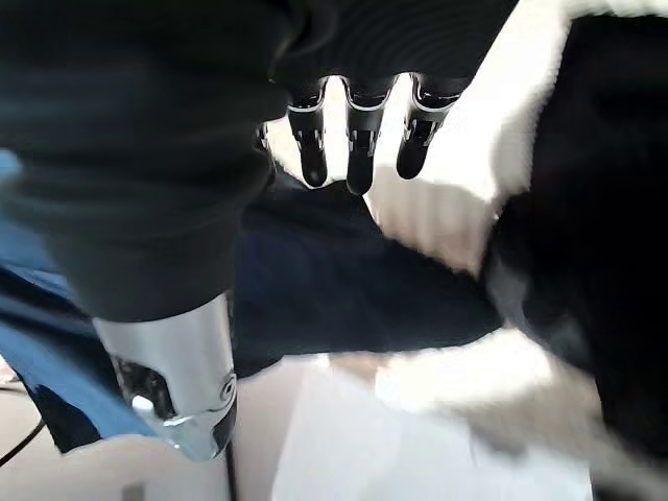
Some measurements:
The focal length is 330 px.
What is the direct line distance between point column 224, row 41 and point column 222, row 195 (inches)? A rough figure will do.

1

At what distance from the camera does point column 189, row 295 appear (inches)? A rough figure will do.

3

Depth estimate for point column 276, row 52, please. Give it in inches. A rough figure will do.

2

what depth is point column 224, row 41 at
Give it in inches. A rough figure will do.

2

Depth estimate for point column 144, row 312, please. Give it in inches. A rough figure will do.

3

